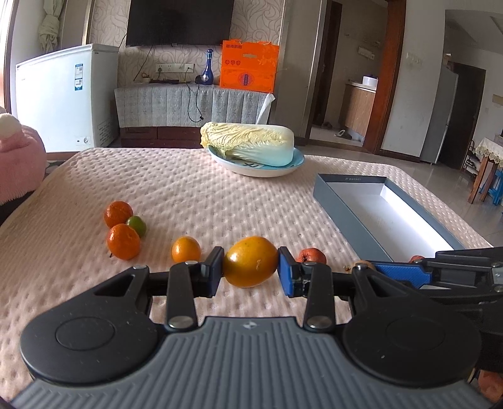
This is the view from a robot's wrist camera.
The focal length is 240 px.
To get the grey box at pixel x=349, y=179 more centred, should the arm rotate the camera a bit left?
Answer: no
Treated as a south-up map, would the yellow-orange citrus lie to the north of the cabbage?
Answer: yes
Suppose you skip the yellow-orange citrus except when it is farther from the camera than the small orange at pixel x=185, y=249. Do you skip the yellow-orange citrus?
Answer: yes
